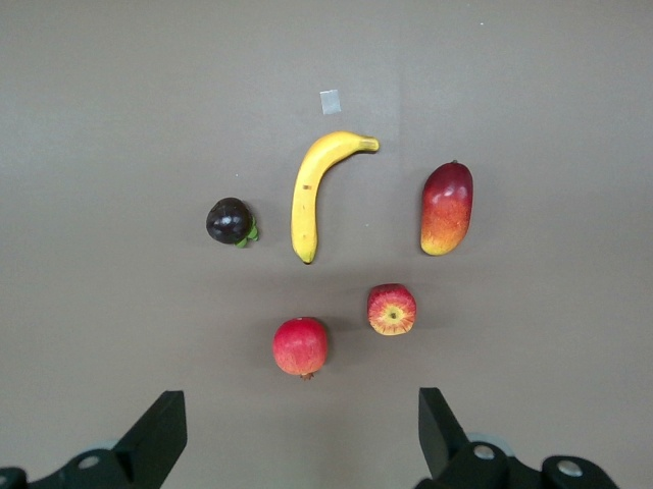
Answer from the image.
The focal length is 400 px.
If I'm looking through this camera, how far away is the fruit @ 447,193? Roughly is fine. Reply in plain English.
Looks like 48 cm.
Measured only along the gripper's pointing direction, how far away from the fingertips is the banana? Roughly is fine. Reply in plain English.
36 cm in the pointing direction.
what's the in-plane offset to the banana from the tool tip's line
Roughly is fine. Reply in plain English.
Correction is 2 cm right and 16 cm up.
In the wrist camera image, what side-to-side and up-down translation aligns the tool tip with the fruit @ 447,193? Roughly is fine. Reply in plain English.
15 cm right and 10 cm up, roughly.
